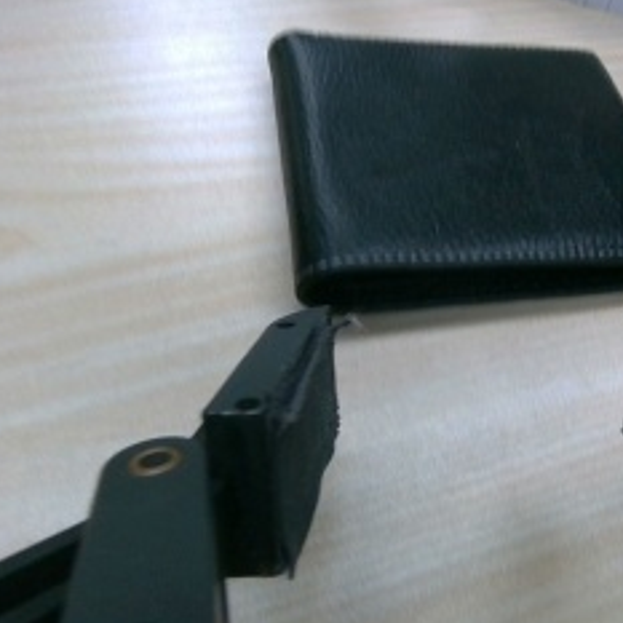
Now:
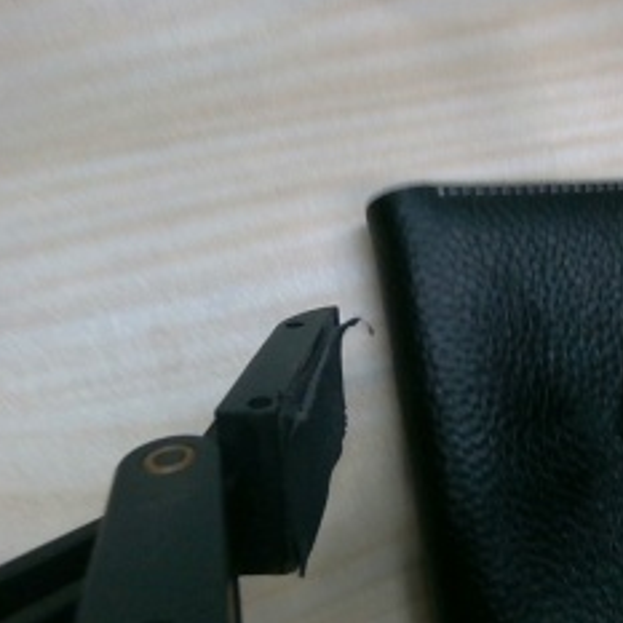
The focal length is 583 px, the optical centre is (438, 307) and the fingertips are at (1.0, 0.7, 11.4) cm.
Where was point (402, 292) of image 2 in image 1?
[293, 104]
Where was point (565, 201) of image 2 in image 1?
[416, 51]
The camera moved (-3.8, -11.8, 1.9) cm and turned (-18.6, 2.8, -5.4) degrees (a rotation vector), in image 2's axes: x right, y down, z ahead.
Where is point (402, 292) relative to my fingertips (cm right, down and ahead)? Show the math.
Same point in image 1: (293, 104)
Lens distortion: small
Without the rotation = (293, 104) rotated by (18.6, -2.8, 5.4) degrees = (264, -169)
Disparity in y = -169 - 292 = -461 px
Pixels from centre = -169 - 307 = -476 px
Depth = (focal length · move down - pixels from centre · move ahead) / disparity = (583 · (-11.8) - (-476) · 1.9) / (-461) = (-6879.4 - (-904.4)) / (-461) = -5975 / (-461) = 13.0 cm
Right of the camera = (x - centre x) · depth / focal length = (402 - 438) · 13.0 / 583 = -0.8 cm
Down from the camera = (y - centre y) · depth / focal length = (292 - 307) · 13.0 / 583 = -0.3 cm
Offset = (right, down, depth) - fingertips = (-0.8, -0.3, 13.0) - (1.0, 0.7, 11.4) = (-1.8, -1.0, 1.6) cm
Between the fingers? no
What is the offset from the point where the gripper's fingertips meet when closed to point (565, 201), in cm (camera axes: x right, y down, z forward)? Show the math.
Same point in image 1: (416, 51)
Lens distortion: small
Without the rotation = (416, 51) rotated by (18.6, -2.8, 5.4) degrees = (419, -227)
Disparity in y = -227 - 201 = -428 px
Pixels from centre = -227 - 307 = -534 px
Depth = (focal length · move down - pixels from centre · move ahead) / disparity = (583 · (-11.8) - (-534) · 1.9) / (-428) = (-6879.4 - (-1014.6)) / (-428) = -5864.8 / (-428) = 13.7 cm
Right of the camera = (x - centre x) · depth / focal length = (565 - 438) · 13.7 / 583 = 3.0 cm
Down from the camera = (y - centre y) · depth / focal length = (201 - 307) · 13.7 / 583 = -2.5 cm
Offset = (right, down, depth) - fingertips = (3.0, -2.5, 13.7) - (1.0, 0.7, 11.4) = (2.0, -3.2, 2.3) cm
Between the fingers? no
